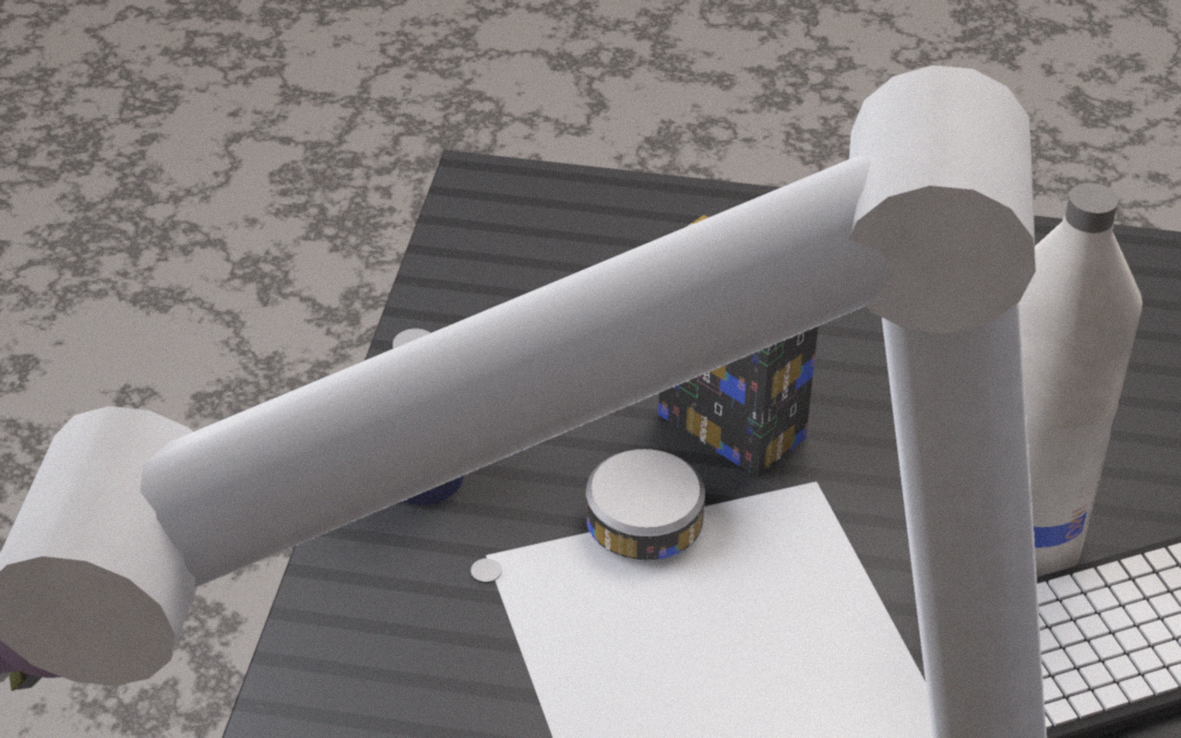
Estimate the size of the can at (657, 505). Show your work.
Physical span ≈ 8.3 cm
Endpoints: (586, 505), (703, 505)
Span in the image = 703 - 586 = 117 px
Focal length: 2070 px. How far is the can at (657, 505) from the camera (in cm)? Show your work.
Depth = focal length × physical span / span in the image = 2070 × 8.3 / 117 = 146.8 cm
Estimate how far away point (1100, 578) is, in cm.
144.0
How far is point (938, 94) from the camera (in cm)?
69.4
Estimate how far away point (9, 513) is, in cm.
273.7
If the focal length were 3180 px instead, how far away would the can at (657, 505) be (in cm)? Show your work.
Depth = focal length × physical span / span in the image = 3180 × 8.3 / 117 = 225.6 cm
